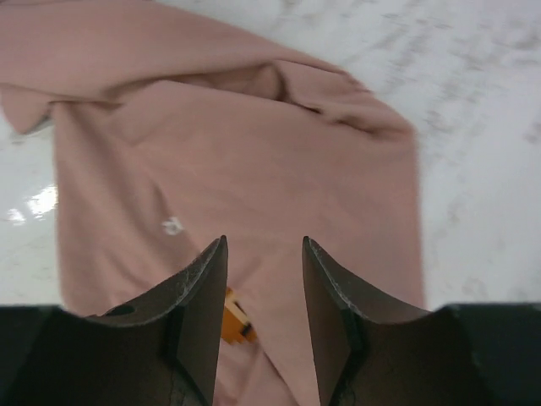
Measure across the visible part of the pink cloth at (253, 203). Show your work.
Physical size ≈ 30.9 cm
Edges: (59, 203), (416, 203)
Size in the image = 416 - 59 = 357 px
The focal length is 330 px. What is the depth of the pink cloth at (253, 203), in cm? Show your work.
Depth = focal length · physical size / size in the image = 330 · 30.9 / 357 = 28.6 cm
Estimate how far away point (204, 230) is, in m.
0.281
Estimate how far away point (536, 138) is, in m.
0.318
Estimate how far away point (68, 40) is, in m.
0.238
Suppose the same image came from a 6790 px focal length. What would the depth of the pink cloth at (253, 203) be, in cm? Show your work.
Depth = focal length · physical size / size in the image = 6790 · 30.9 / 357 = 587.7 cm
